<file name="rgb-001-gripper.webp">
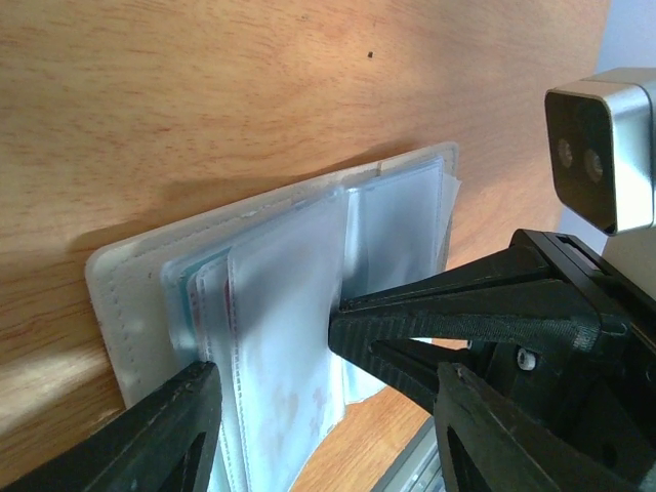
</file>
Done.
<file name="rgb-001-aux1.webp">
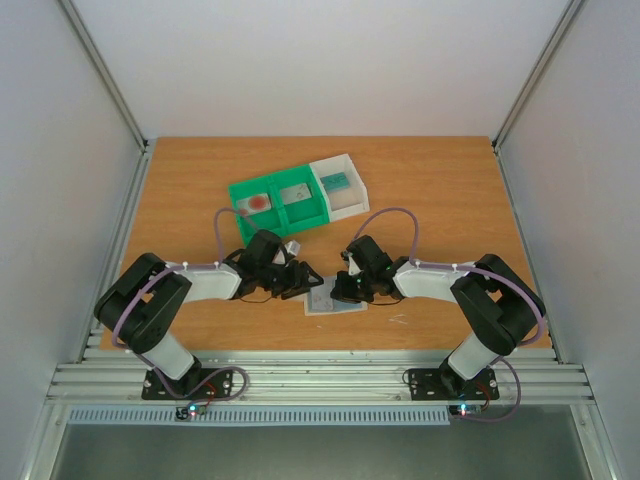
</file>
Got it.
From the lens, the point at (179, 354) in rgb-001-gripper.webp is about 3.6 inches away.
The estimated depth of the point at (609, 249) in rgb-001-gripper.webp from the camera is 5.9 inches.
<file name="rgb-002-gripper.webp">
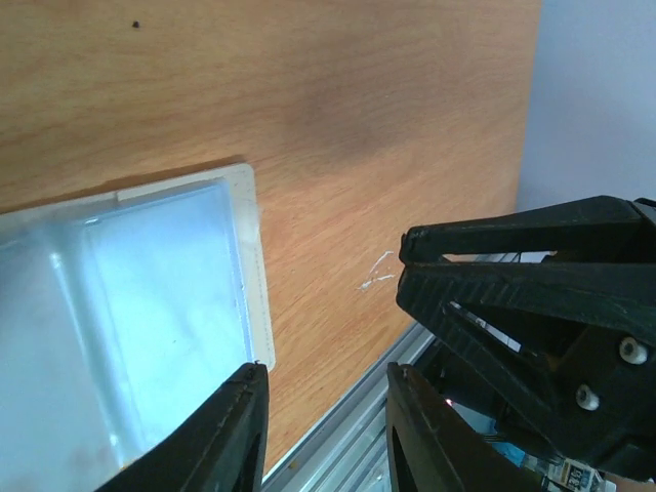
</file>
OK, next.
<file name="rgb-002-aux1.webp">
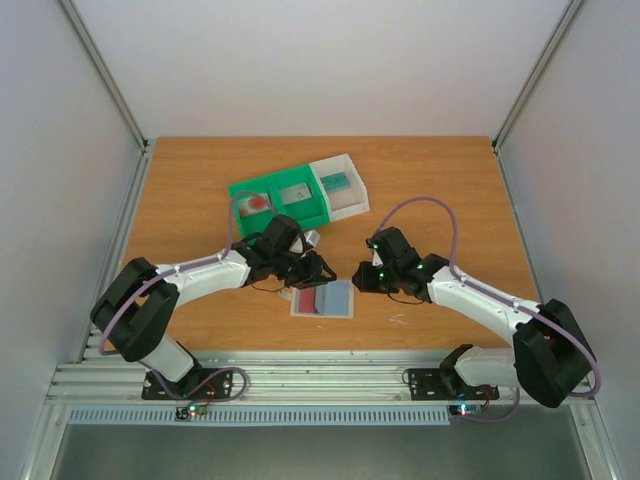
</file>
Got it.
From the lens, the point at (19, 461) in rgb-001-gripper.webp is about 3.1 inches away.
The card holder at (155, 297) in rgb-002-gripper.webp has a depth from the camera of 5.8 inches.
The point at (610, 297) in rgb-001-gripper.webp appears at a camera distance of 5.0 inches.
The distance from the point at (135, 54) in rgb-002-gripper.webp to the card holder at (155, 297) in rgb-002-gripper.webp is 3.3 inches.
